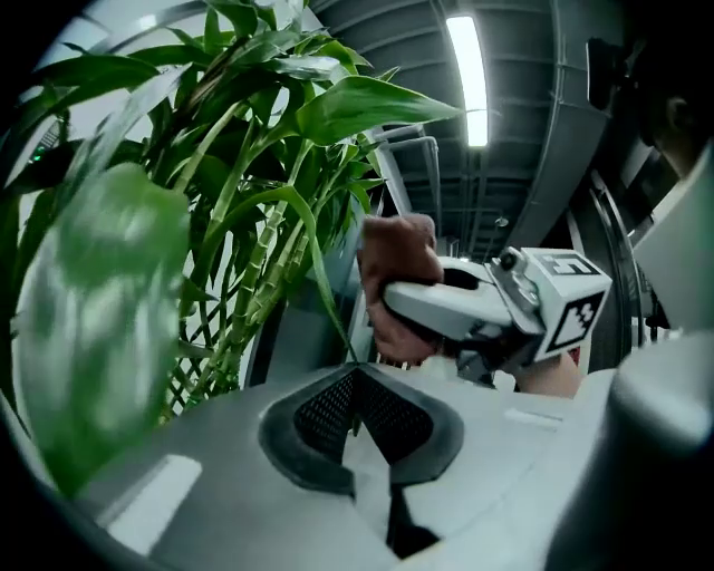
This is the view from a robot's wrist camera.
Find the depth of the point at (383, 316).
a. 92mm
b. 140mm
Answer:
b.
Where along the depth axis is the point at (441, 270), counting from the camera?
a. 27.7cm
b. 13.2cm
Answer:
b.
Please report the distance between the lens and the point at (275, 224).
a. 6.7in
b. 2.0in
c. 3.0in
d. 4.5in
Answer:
a.
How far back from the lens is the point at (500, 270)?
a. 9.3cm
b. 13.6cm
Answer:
b.
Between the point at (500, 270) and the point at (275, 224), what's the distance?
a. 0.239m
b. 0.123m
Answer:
a.
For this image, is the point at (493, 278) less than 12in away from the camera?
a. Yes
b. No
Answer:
a.
